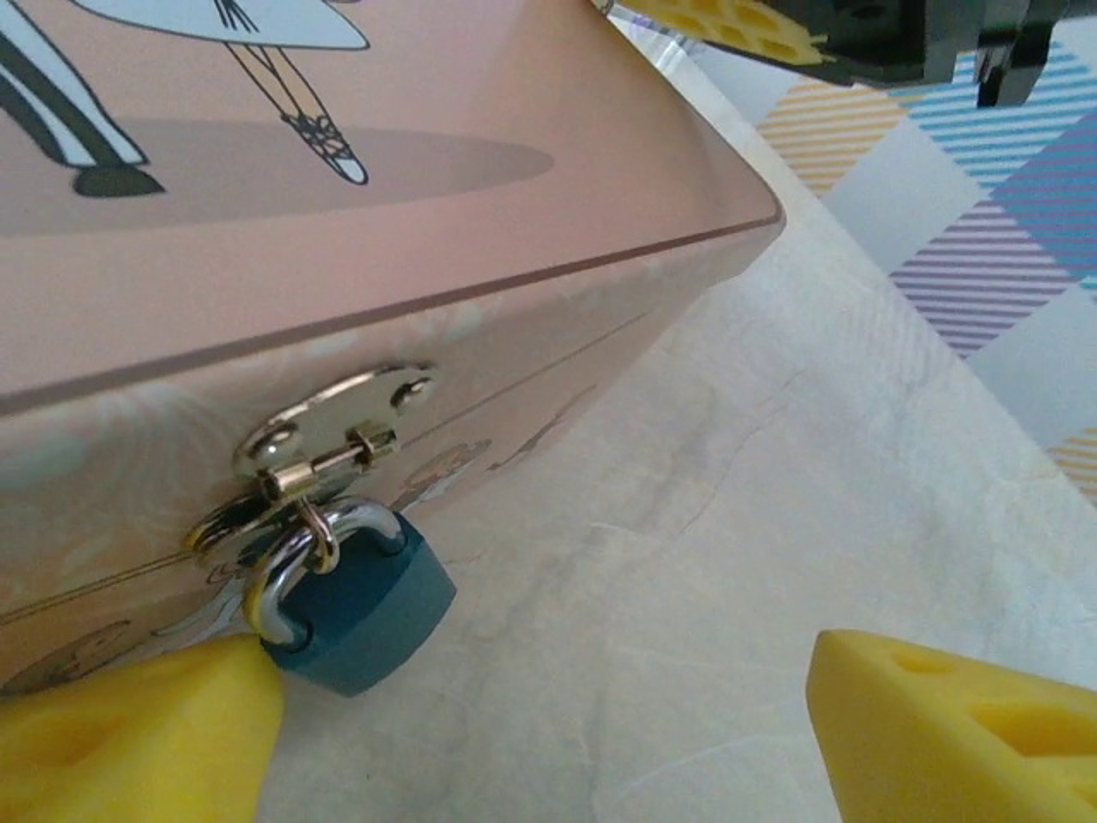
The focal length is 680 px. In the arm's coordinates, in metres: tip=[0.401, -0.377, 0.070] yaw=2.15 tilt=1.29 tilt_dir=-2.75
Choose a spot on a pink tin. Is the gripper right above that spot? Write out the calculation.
Pink tin: pixel (516, 172)
Going straight down, the gripper lands at: (407, 763)
Error right in the picture ~ -0.028 m (as if seen from straight overhead; perspective puts the point's pixel right of the landing spot)
Error up in the picture ~ 0.046 m
Picture right, in the arm's axes = (cos(yaw), sin(yaw)) = (cos(2.15), sin(2.15)) = (-0.547, 0.837)
Picture up, in the arm's axes = (-sin(yaw), cos(yaw)) = (-0.837, -0.547)
Move = error right * picture right + error up * picture up = -0.028 * (-0.547, 0.837) + 0.046 * (-0.837, -0.547) = (-0.023, -0.049) m
New position = tip + move = (0.401, -0.377) + (-0.023, -0.049) = (0.378, -0.426) m
Distance to move = sqrt((-0.023)**2 + (-0.049)**2) = 0.054 m
Lined up (within 0.02 m)? 0.054 >= 0.02, so no
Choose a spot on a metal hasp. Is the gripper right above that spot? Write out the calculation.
Metal hasp: pixel (335, 438)
Going straight down, the gripper lands at: (407, 763)
Error right in the picture ~ -0.039 m
Error up in the picture ~ 0.006 m
Picture right, in the arm's axes = (cos(yaw), sin(yaw)) = (cos(2.15), sin(2.15)) = (-0.547, 0.837)
Picture up, in the arm's axes = (-sin(yaw), cos(yaw)) = (-0.837, -0.547)
Move = error right * picture right + error up * picture up = -0.039 * (-0.547, 0.837) + 0.006 * (-0.837, -0.547) = (0.016, -0.036) m
New position = tip + move = (0.401, -0.377) + (0.016, -0.036) = (0.417, -0.413) m
Distance to move = sqrt(0.016**2 + (-0.036)**2) = 0.039 m
Lined up (within 0.02 m)? 0.039 >= 0.02, so no
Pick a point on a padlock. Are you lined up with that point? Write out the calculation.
Padlock: pixel (364, 604)
Going straight down, the gripper lands at: (407, 763)
Error right in the picture ~ -0.025 m
Error up in the picture ~ 0.003 m
Picture right, in the arm's axes = (cos(yaw), sin(yaw)) = (cos(2.15), sin(2.15)) = (-0.547, 0.837)
Picture up, in the arm's axes = (-sin(yaw), cos(yaw)) = (-0.837, -0.547)
Move = error right * picture right + error up * picture up = -0.025 * (-0.547, 0.837) + 0.003 * (-0.837, -0.547) = (0.011, -0.023) m
New position = tip + move = (0.401, -0.377) + (0.011, -0.023) = (0.412, -0.400) m
Distance to move = sqrt(0.011**2 + (-0.023)**2) = 0.025 m
Lined up (within 0.02 m)? 0.025 >= 0.02, so no
